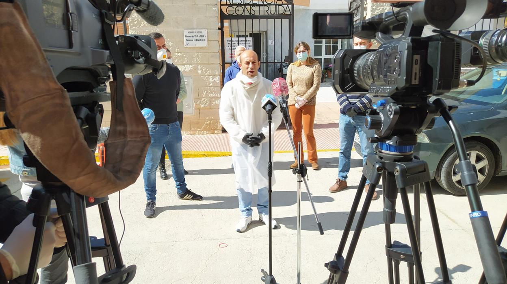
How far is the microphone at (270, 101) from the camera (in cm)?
276.4
